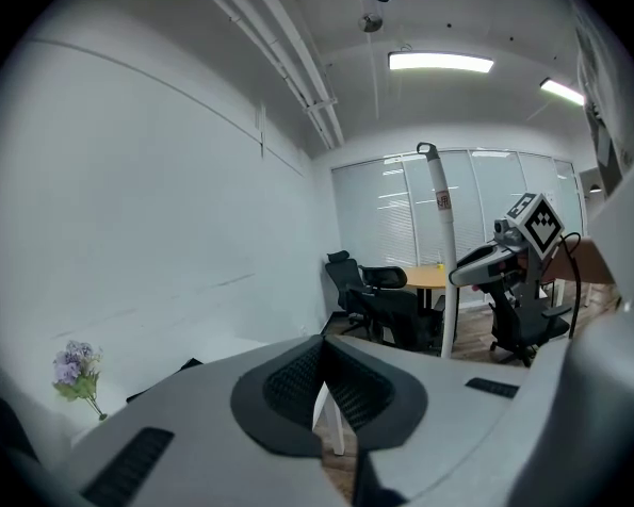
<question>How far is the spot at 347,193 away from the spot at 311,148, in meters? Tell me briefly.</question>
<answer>Around 1.01 m, point to point.</answer>
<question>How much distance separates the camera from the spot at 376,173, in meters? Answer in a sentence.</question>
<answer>It's 2.15 m away.</answer>
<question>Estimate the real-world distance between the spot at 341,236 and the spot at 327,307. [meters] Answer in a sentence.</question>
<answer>It comes to 1.09 m.</answer>
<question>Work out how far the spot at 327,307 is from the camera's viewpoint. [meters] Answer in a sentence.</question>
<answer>It's 2.35 m away.</answer>
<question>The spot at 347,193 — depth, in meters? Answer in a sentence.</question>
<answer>It's roughly 2.32 m from the lens.</answer>
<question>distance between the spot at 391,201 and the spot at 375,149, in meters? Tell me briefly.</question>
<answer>0.85 m or so.</answer>
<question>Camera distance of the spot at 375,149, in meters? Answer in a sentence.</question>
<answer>The camera is 2.10 m from the spot at 375,149.</answer>
